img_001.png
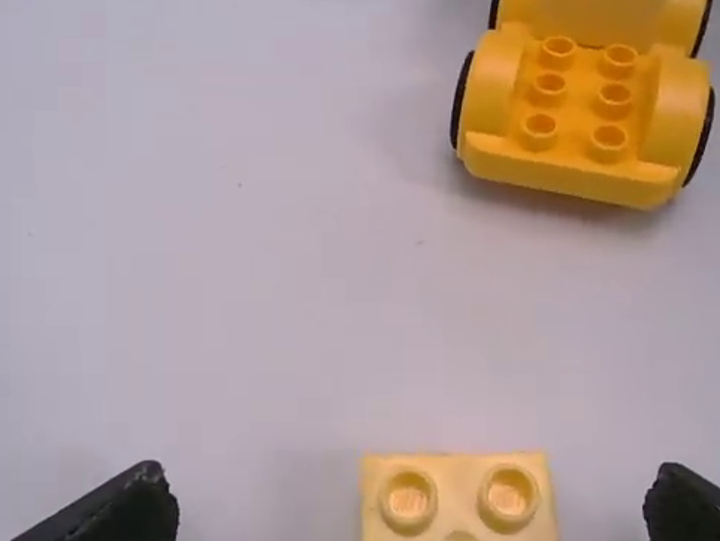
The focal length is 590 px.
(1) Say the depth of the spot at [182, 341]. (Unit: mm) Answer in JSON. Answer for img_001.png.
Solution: {"value_mm": 140}
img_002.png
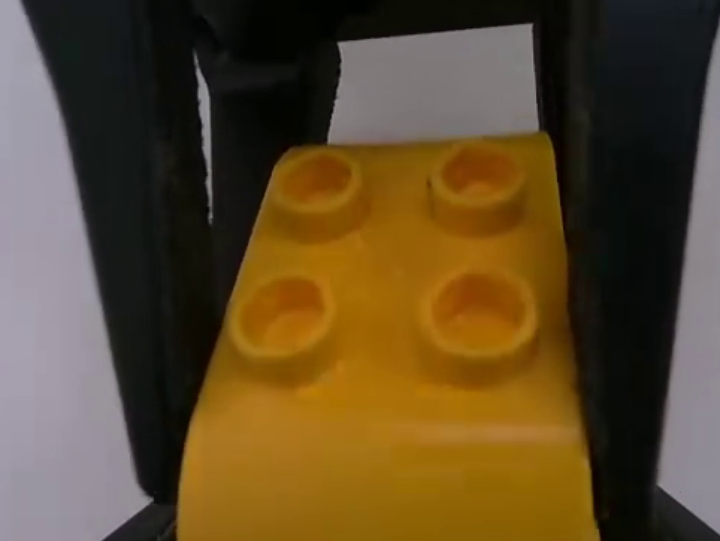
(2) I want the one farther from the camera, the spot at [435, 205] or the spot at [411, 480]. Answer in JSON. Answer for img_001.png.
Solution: {"value": "spot at [435, 205]"}
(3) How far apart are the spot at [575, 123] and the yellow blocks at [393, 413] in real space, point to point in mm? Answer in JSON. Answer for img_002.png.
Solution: {"value_mm": 27}
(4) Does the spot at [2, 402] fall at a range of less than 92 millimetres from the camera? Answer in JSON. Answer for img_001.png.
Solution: {"value": false}
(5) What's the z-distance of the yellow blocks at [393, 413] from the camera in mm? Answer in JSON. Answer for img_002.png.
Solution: {"value_mm": 48}
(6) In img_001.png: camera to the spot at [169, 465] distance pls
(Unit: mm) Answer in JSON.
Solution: {"value_mm": 123}
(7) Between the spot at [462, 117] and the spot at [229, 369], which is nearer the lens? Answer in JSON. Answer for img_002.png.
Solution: {"value": "spot at [229, 369]"}
